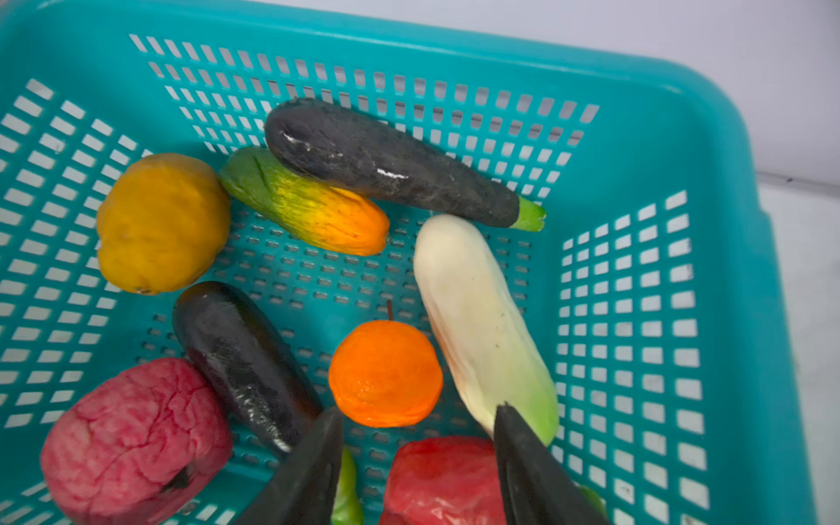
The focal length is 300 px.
**Question:** If the rounded yellow-orange mango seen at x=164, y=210 is the target, is a rightward correction in the camera view the wrong move?
**Answer:** yes

**Question:** If the photo were rotated 90 degrees clockwise, would the rounded yellow-orange mango appear above or below the small orange seen at x=386, y=376?
**Answer:** above

**Question:** If each object's y is its pixel distance from the top edge of the image, which is farther from zero, the small orange seen at x=386, y=376 or the rounded yellow-orange mango?
**Answer:** the small orange

